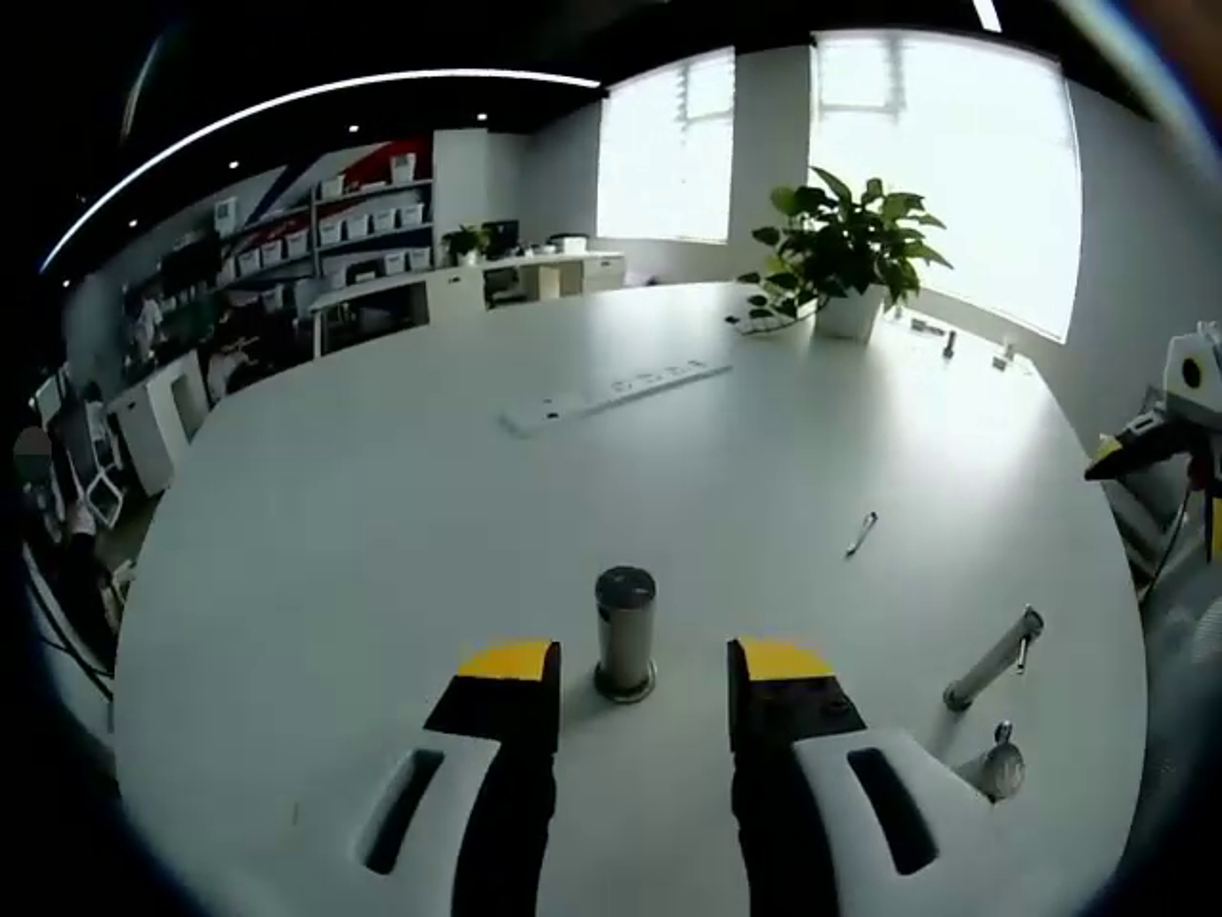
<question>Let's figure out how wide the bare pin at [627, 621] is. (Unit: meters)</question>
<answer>The bare pin at [627, 621]: about 0.018m.</answer>
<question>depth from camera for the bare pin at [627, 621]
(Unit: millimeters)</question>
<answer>Its depth is about 120mm.</answer>
